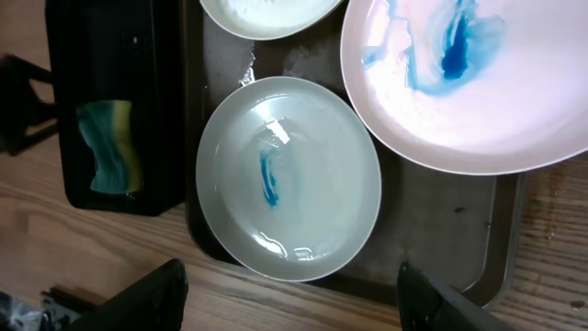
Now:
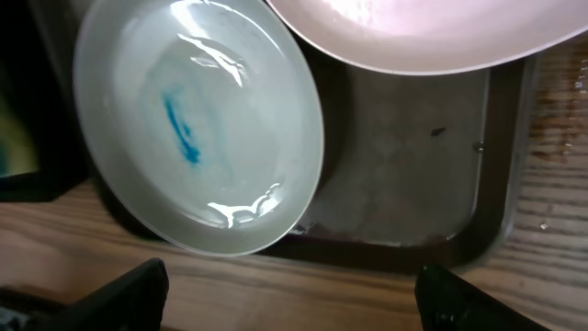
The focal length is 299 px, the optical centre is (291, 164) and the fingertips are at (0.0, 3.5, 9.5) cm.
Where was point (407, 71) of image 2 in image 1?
[440, 168]
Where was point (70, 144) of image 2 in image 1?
[179, 176]
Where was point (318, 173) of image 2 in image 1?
[372, 225]
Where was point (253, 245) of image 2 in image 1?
[305, 276]
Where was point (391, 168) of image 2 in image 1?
[424, 231]
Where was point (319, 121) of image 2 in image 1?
[379, 188]
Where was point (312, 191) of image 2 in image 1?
[365, 239]
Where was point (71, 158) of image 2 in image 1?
[177, 186]
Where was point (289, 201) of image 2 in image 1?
[344, 245]
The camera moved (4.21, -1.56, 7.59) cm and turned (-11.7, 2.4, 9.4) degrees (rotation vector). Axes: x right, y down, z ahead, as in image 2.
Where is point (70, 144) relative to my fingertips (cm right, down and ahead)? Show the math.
Same point in image 1: (179, 176)
Lens distortion: small
Corrected for the turn = (179, 176) rotated by (11.7, -2.4, -9.4) degrees = (162, 134)
Shift in x = 162 - 70 = 92 px
Pixels from centre = 162 - 291 = -129 px
Depth = (focal length · move right - pixels from centre · move ahead) / shift = (299 · 4.21 - (-129) · 7.59) / 92 = (1258.79 - (-979.11)) / 92 = 2237.9 / 92 = 24.3 cm
Right of the camera ≈ -18.2 cm
Down from the camera ≈ -1.6 cm
Offset = (right, down, depth) - fingertips = (-18.2, -1.6, 24.3) - (0.0, 3.5, 9.5) = (-18.2, -5.1, 14.8) cm
Between the fingers? no
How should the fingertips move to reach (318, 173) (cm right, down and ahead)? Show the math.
Same point in image 1: (372, 225)
Lens distortion: small
Corrected for the turn = (372, 225) rotated by (11.7, -2.4, -9.4) degrees = (361, 150)
Shift in x = 361 - 318 = 43 px
Pixels from centre = 361 - 291 = 70 px
Depth = (focal length · move right - pixels from centre · move ahead) / shift = (299 · 4.21 - 70 · 7.59) / 43 = (1258.79 - 531.3) / 43 = 727.49 / 43 = 16.9 cm
Right of the camera = (x - centre x) · depth / focal length = (318 - 291) · 16.9 / 299 = 1.5 cm
Down from the camera = (y - centre y) · depth / focal length = (173 - 164) · 16.9 / 299 = 0.5 cm
Offset = (right, down, depth) - fingertips = (1.5, 0.5, 16.9) - (0.0, 3.5, 9.5) = (1.5, -3.0, 7.4) cm
Between the fingers? no
